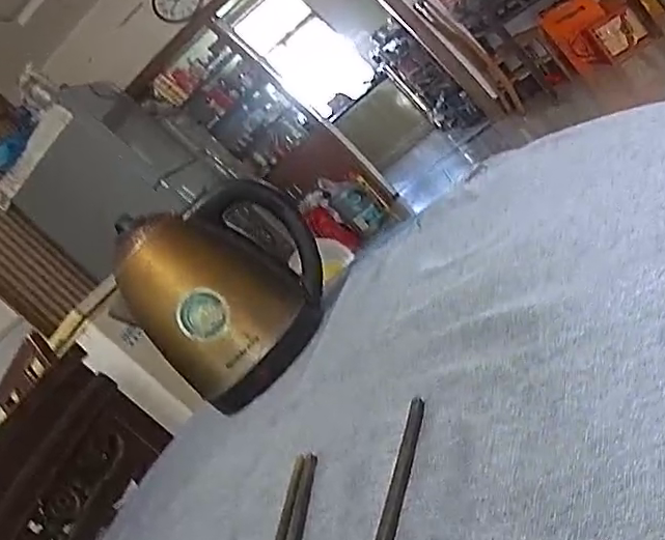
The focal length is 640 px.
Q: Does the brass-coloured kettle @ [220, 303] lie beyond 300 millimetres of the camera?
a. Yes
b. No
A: a.
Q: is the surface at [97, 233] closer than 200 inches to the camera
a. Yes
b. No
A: a.
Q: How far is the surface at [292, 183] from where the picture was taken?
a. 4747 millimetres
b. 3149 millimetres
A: a.
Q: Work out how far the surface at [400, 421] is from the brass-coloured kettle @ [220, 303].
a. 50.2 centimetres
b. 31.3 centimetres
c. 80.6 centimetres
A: b.
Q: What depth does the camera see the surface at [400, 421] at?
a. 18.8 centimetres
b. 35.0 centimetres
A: b.
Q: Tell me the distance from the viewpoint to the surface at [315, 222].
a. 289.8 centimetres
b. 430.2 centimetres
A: b.
